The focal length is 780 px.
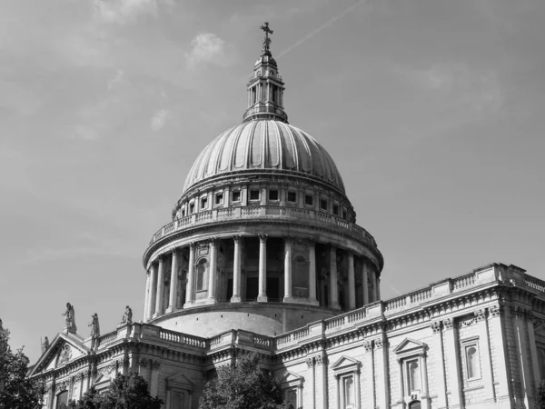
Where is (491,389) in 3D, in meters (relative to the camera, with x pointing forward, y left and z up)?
(42.50, -11.96, -10.08)

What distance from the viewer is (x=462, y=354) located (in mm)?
44969

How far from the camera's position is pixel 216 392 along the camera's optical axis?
146 ft

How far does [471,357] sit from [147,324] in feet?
76.9

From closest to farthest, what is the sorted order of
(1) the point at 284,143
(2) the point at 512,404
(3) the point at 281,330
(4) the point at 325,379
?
1. (2) the point at 512,404
2. (4) the point at 325,379
3. (3) the point at 281,330
4. (1) the point at 284,143

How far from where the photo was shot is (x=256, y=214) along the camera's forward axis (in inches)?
2768

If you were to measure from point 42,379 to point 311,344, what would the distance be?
76.0 feet

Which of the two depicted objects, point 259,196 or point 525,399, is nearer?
point 525,399

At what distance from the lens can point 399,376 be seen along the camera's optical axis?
48.2 metres

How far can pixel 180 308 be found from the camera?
7088cm

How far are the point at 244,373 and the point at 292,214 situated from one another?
26.9m

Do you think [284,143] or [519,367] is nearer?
[519,367]

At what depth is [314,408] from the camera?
52.6m

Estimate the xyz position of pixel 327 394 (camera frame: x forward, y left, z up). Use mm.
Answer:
(52438, -3697, -12740)

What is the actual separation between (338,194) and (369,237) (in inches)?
245

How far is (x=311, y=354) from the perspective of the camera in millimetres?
54656

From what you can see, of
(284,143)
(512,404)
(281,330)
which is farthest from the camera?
(284,143)

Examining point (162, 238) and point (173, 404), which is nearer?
point (173, 404)

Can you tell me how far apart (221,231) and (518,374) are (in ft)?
111

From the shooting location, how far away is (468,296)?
45188 mm

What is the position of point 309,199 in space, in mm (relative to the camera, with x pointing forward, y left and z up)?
(76125, -3593, 488)

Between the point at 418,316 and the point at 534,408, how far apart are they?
9224mm

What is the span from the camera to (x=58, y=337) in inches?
2466
